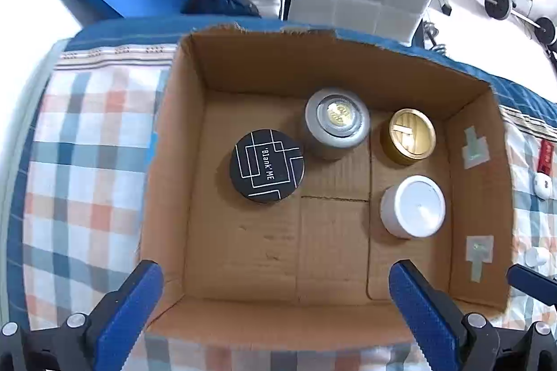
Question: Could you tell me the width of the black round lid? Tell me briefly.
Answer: About 7.3 cm, judging by the image.

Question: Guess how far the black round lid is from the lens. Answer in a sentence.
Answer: The depth is 26.9 cm.

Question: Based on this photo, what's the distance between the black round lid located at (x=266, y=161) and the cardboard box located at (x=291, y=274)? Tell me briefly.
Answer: About 12.0 cm, straight-line.

